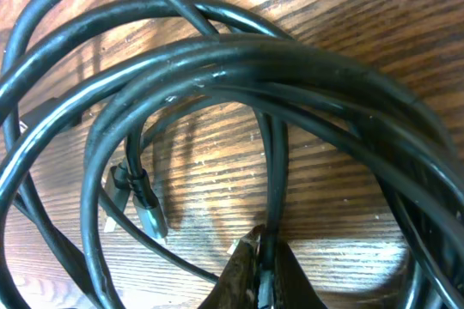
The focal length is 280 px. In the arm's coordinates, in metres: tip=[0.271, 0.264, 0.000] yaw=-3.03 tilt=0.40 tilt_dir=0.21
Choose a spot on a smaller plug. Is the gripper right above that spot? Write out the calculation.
Smaller plug: at (116, 187)
Spot straight below the gripper: (280, 238)
Offset right in the image ≈ -0.075 m
Offset up in the image ≈ 0.005 m
Image right, in the arm's axes = (cos(yaw), sin(yaw)) = (cos(-3.03), sin(-3.03)) = (-0.994, -0.111)
Image up, in the arm's axes = (-sin(yaw), cos(yaw)) = (0.111, -0.994)
Move = offset right × image right + offset up × image up = -0.075 × (-0.994, -0.111) + 0.005 × (0.111, -0.994) = (0.075, 0.003) m
New position = tip + move = (0.271, 0.264) + (0.075, 0.003) = (0.346, 0.267) m
Length of the move = √(0.075² + 0.003²) = 0.075 m
Lined up (within 0.02 m)? 0.075 ≥ 0.02, so no
